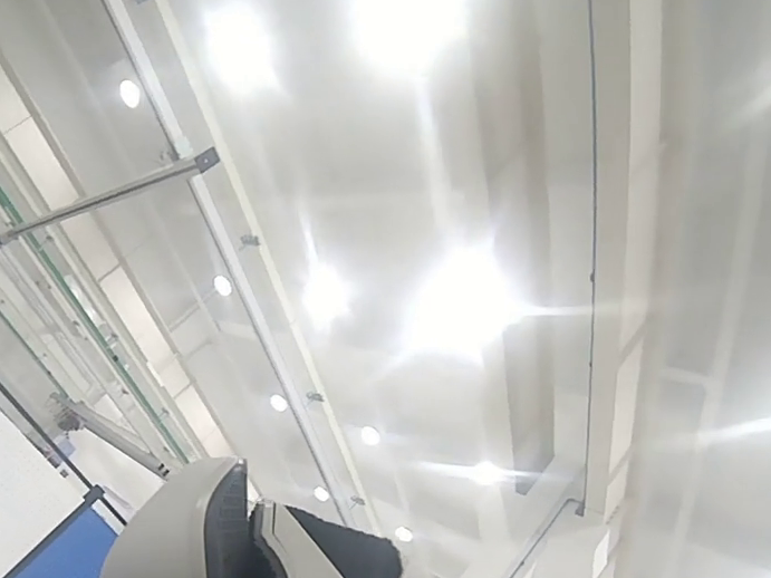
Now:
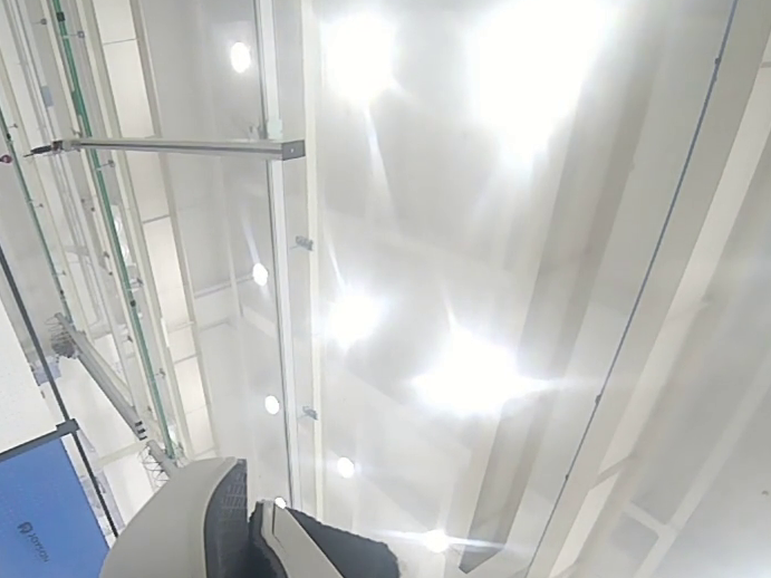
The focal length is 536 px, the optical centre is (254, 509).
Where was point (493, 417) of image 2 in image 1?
[495, 333]
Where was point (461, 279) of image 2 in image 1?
[413, 214]
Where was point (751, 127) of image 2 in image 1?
out of view
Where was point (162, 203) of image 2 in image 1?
[109, 256]
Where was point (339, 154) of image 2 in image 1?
[255, 144]
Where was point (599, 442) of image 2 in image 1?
[610, 318]
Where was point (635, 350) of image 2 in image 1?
[612, 215]
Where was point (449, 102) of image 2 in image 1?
[337, 52]
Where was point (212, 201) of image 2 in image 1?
[153, 236]
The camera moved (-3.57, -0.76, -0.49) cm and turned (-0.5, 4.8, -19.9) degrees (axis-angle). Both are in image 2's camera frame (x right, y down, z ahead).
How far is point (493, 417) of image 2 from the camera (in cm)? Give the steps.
Same point in image 1: (495, 333)
Lens distortion: small
Corrected for the turn = (495, 333) rotated by (0.5, -4.8, 19.9) degrees = (488, 416)
Parallax in x = 488 - 493 = -5 px, too small to triangulate
Depth by eye ≈ 425.1 cm
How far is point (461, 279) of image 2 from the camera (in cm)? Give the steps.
Same point in image 1: (413, 214)
Lens distortion: small
Corrected for the turn = (413, 214) rotated by (0.5, -4.8, 19.9) degrees = (455, 279)
Parallax in x = 455 - 461 = -6 px, too small to triangulate
Depth by eye ≈ 387.5 cm
